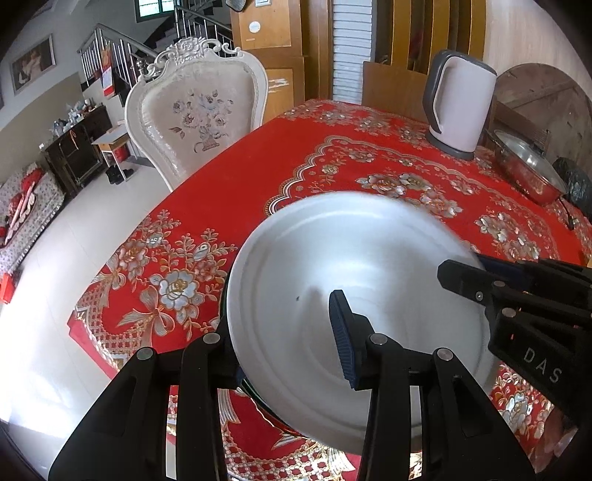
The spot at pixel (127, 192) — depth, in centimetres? 166.5
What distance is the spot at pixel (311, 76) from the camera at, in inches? 34.6
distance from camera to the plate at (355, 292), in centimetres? 15.5
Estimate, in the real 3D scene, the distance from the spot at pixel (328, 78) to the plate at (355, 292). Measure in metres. 1.090
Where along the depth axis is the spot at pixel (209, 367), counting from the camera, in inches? 2.6
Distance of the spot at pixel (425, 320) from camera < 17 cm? Yes.
